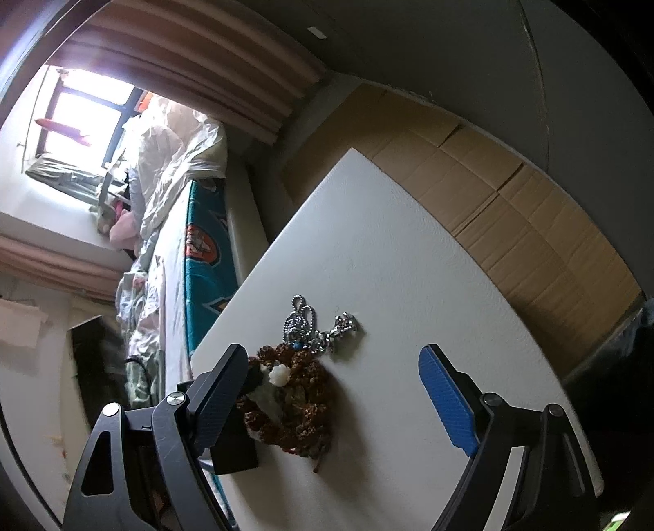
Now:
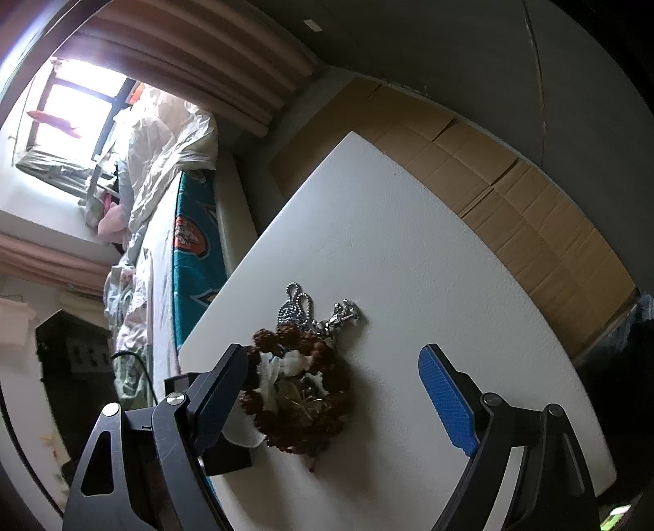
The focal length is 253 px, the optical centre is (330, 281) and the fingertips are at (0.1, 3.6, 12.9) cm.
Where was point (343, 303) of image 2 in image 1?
[343, 315]
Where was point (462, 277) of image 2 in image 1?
[453, 292]
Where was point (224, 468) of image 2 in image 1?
[232, 468]
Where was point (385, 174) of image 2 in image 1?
[383, 192]
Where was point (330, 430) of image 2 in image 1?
[330, 434]
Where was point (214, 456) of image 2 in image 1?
[223, 456]
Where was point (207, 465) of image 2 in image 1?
[216, 465]
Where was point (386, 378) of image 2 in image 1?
[380, 386]
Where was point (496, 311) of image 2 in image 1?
[484, 323]
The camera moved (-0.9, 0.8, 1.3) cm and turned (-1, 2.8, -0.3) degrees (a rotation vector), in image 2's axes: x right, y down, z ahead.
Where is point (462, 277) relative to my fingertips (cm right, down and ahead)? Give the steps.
Same point in image 1: (453, 292)
Lens distortion: too large to triangulate
Depth by eye: about 13.4 cm
Right of the camera: about 7.8 cm
Down from the camera: about -0.2 cm
Offset = (right, down, depth) - fingertips = (7.8, -0.2, 13.4) - (0.1, 3.6, 12.9) = (7.7, -3.8, 0.5) cm
Is that point where the fingertips would close? no
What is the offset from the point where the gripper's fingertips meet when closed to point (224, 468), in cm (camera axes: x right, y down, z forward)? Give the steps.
Same point in image 1: (232, 468)
Lens distortion: too large to triangulate
Depth by eye: about 18.9 cm
Right of the camera: about -10.9 cm
Down from the camera: about 19.2 cm
Offset = (right, down, depth) - fingertips = (-10.9, 19.2, 18.9) - (0.1, 3.6, 12.9) = (-11.0, 15.6, 6.0) cm
Is that point where the fingertips would close? no
